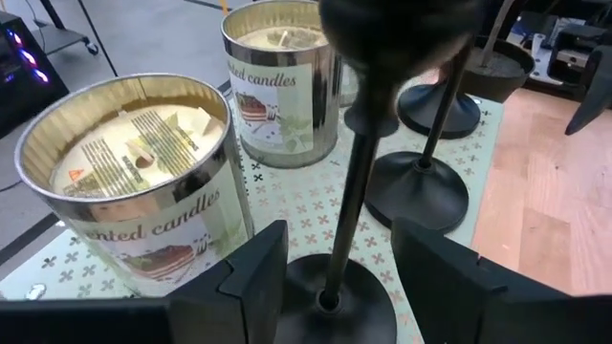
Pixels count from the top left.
Q1. The distance from the gripper fingertips to the end holder near (x=349, y=191) is what?
A1. The gap is 2.8 centimeters.

